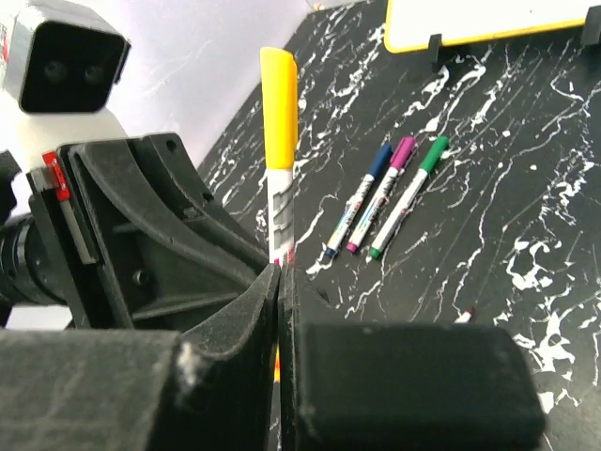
1. How wide is the yellow cap @ (278,66), so I know how far to open the claw, in centimeters?
Probably around 1.2 cm.
